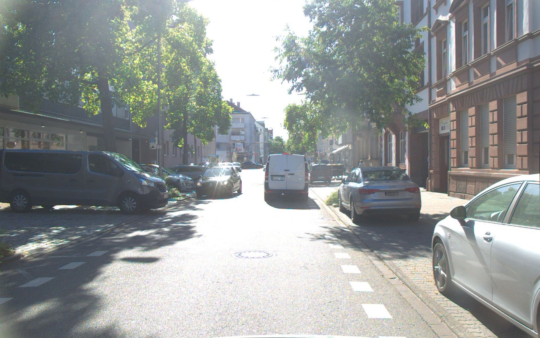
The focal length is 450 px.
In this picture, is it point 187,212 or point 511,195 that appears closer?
point 511,195

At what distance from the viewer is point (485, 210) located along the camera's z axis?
15.4 feet

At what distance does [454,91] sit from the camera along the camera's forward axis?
1943 centimetres

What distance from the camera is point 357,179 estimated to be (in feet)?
42.3

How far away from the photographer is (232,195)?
71.5 ft

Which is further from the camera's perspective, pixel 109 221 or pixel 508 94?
pixel 508 94

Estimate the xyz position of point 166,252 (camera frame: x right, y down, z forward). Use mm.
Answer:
(-1905, 1449, 8051)

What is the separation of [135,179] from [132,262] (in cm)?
737

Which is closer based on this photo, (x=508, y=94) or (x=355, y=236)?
(x=355, y=236)

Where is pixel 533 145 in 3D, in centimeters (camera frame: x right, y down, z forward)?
(770, -58, 1348)

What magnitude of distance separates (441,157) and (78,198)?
16560mm

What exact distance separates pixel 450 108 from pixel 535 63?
23.2ft

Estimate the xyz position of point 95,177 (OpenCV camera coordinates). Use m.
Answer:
(-5.66, 0.35, 14.36)

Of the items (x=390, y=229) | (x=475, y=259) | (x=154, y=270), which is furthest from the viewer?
(x=390, y=229)

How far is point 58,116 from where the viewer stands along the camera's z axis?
2781 cm

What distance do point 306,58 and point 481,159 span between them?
763 cm

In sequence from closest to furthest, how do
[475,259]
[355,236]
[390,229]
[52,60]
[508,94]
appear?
1. [475,259]
2. [355,236]
3. [390,229]
4. [508,94]
5. [52,60]

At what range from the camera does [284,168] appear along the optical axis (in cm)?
1818

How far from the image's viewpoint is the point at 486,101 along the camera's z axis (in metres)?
16.6

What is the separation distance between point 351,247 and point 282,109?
1336 inches

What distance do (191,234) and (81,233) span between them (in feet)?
8.60

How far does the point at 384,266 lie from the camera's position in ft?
23.0

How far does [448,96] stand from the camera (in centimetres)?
2012
